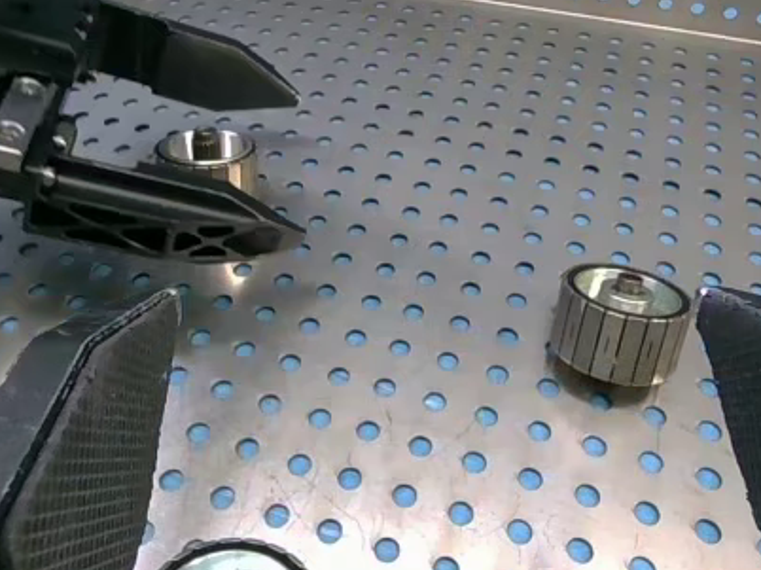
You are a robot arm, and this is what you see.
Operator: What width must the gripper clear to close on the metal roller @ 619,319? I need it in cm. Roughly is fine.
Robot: About 3 centimeters
